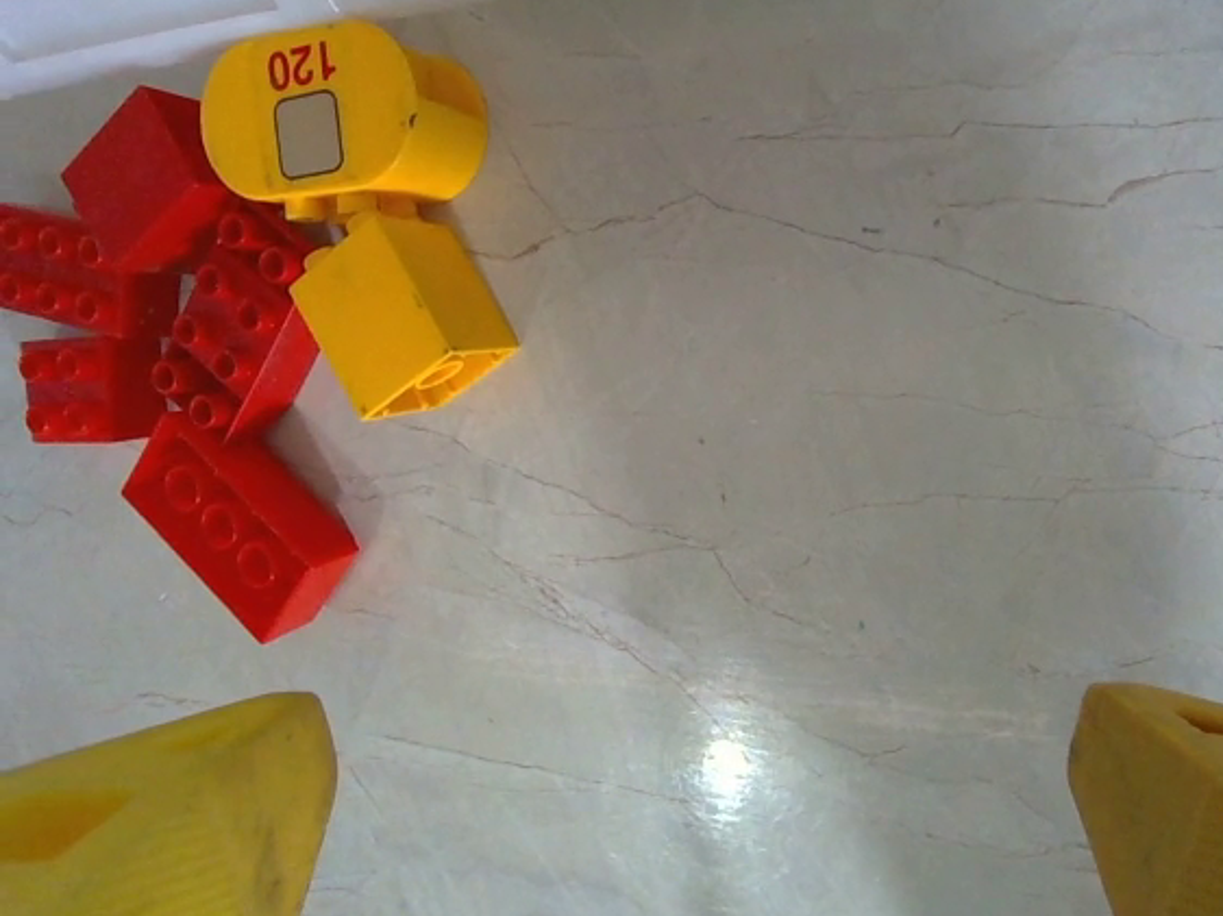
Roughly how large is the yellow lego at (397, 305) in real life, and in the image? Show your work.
Real size ≈ 5.1 cm
Edges: (349, 220), (451, 399)
Size in pixels = √((451 − 349)² + (399 − 220)²) = 206 px
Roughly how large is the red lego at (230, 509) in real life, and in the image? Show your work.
Real size ≈ 6.7 cm
Edges: (155, 434), (323, 602)
Size in pixels = √((323 − 155)² + (602 − 434)²) = 238 px
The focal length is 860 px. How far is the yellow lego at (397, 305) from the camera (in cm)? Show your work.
Distance = focal length × real size / size in pixels = 860 × 5.1 / 206 = 21.3 cm
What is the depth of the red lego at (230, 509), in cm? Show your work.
Distance = focal length × real size / size in pixels = 860 × 6.7 / 238 = 24.2 cm
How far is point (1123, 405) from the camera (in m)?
0.18
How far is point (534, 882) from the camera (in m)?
0.24
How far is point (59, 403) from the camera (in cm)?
25.4
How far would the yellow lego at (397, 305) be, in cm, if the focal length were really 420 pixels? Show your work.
Distance = focal length × real size / size in pixels = 420 × 5.1 / 206 = 10.4 cm
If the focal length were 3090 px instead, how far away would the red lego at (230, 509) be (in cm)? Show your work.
Distance = focal length × real size / size in pixels = 3090 × 6.7 / 238 = 87.0 cm
